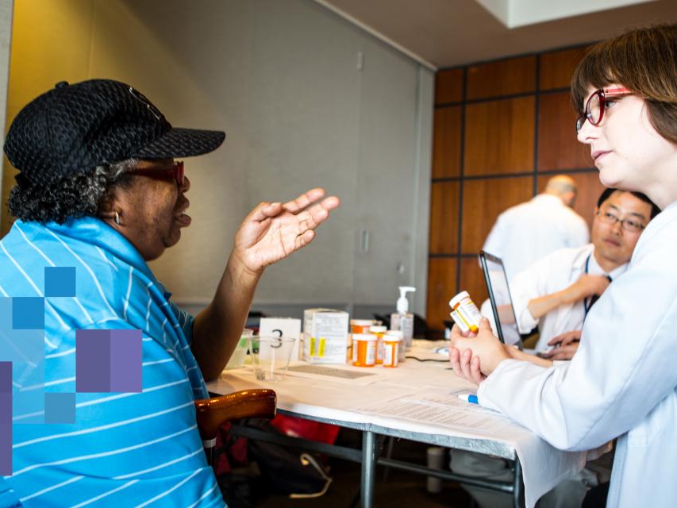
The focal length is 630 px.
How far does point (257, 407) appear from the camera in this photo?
1149 millimetres

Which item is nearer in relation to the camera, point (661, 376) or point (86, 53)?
point (661, 376)

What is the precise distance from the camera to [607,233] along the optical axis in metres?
2.69

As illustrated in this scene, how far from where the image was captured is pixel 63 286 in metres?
0.96

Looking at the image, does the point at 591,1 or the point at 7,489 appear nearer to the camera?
the point at 7,489

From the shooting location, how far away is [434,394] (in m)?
1.53

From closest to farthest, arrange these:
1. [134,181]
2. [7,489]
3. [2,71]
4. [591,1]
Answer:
[7,489]
[134,181]
[2,71]
[591,1]

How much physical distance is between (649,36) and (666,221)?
0.40 meters

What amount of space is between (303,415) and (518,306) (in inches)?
65.9

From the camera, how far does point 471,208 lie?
6.53 m

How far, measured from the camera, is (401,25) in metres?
5.68

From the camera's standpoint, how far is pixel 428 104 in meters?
6.78

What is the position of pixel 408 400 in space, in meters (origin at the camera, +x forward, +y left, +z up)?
(1.44, -0.16, -0.34)

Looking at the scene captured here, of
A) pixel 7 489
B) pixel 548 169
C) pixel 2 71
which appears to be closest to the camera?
pixel 7 489

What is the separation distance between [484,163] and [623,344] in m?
5.74

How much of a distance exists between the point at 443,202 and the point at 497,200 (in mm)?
623

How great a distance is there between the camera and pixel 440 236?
6736mm

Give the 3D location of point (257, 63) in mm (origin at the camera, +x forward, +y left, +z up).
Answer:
(4679, 597, 1417)

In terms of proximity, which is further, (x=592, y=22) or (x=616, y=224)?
(x=592, y=22)

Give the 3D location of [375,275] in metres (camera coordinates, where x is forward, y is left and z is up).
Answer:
(5.95, -0.35, -0.21)

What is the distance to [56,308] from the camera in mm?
940

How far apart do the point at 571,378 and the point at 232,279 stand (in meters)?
0.85

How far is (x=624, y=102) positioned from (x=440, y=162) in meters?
5.72
